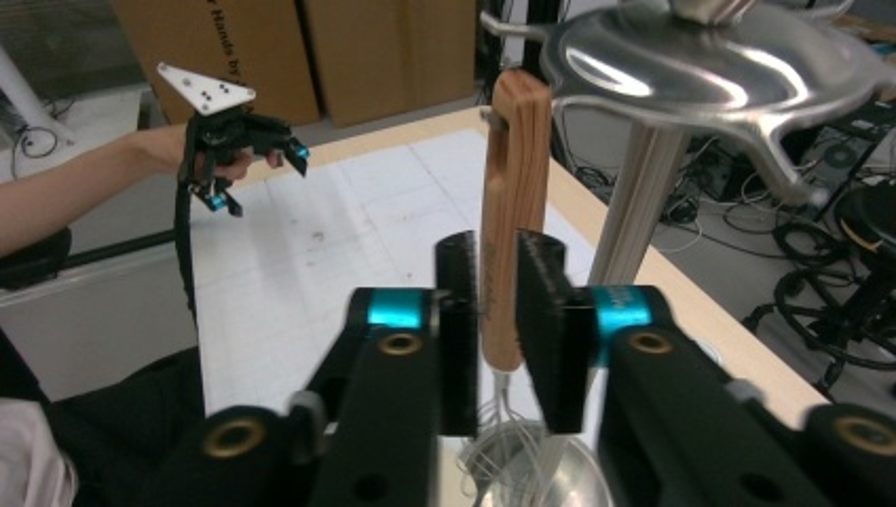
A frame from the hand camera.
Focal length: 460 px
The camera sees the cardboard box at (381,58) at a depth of 1.998 metres.
